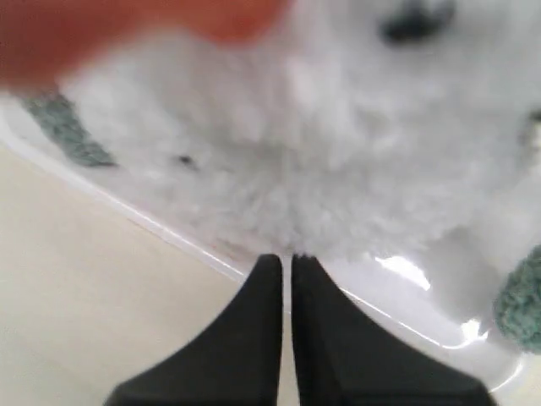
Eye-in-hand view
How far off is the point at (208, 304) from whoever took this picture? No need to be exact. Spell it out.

one hundred eighty-eight millimetres

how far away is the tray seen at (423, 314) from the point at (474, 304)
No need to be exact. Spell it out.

twenty-three millimetres

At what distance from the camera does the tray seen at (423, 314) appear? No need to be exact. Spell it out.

one hundred eighty-four millimetres

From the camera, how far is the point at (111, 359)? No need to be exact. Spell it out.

one hundred eighty-six millimetres

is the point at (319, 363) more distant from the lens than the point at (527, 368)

no

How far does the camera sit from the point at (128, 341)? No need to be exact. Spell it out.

one hundred eighty-six millimetres

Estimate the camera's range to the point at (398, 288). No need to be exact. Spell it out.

one hundred eighty-six millimetres

